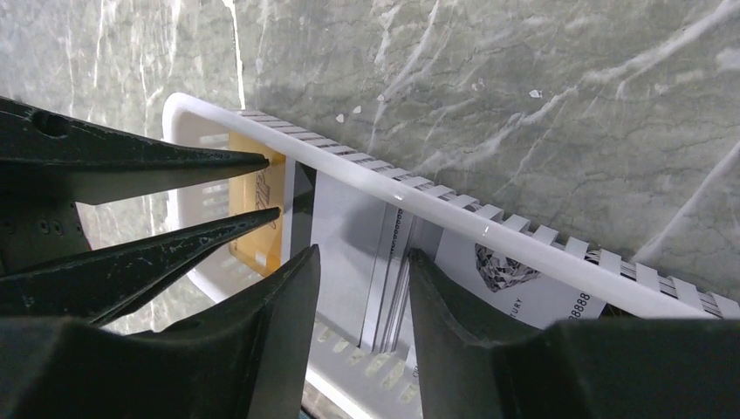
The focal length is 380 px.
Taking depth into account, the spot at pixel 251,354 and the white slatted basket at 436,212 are 6.1 cm apart.
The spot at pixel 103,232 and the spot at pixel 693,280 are 48.3 cm apart.
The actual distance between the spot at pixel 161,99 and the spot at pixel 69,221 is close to 13.7 cm.
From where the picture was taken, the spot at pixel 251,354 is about 6.8 cm away.
